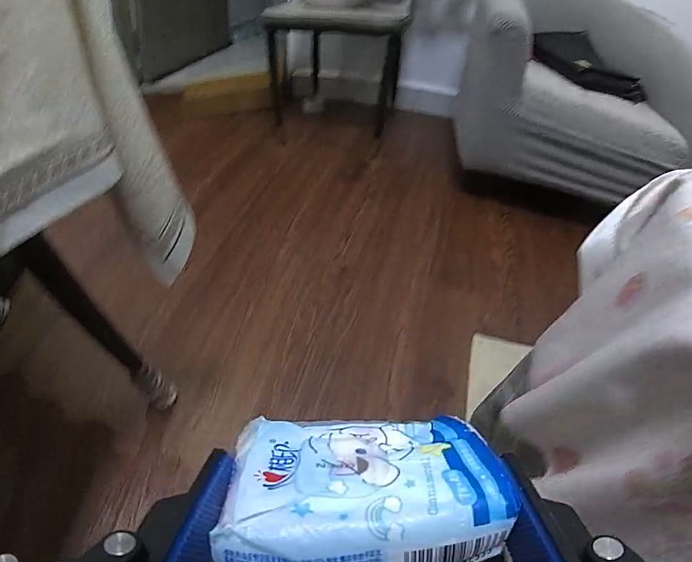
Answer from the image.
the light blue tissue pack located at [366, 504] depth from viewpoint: 8.6 cm
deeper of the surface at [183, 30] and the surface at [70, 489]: the surface at [183, 30]
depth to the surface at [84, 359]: 71.9 cm
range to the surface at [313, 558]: 7.7 cm
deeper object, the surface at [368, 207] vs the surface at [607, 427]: the surface at [368, 207]
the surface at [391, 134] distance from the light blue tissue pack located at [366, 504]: 142.4 cm
